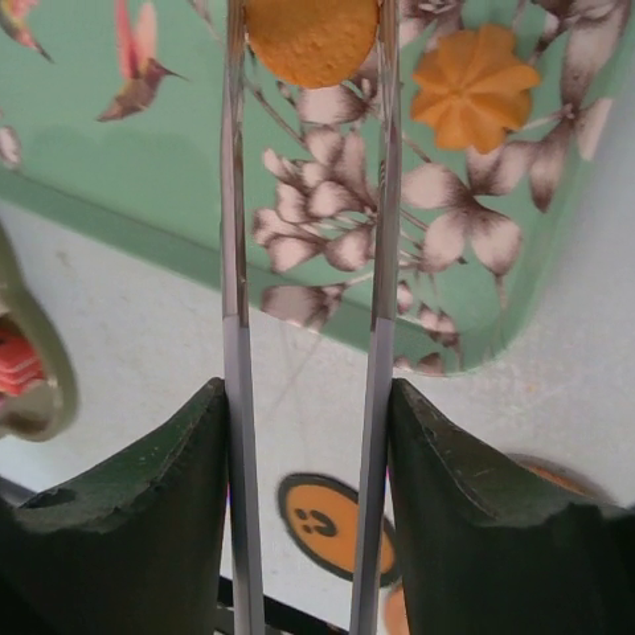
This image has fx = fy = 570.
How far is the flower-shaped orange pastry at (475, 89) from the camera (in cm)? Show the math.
Physical size ~ 4.1 cm
Opposite edges: (435, 46), (513, 131)
Apparent size = sqrt((513 - 435)**2 + (131 - 46)**2) = 115 px
Distance from the camera = focal length * physical size / apparent size = 570 * 4.1 / 115 = 20.3 cm
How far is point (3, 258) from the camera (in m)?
0.402
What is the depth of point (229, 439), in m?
0.126
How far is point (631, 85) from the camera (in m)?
0.179
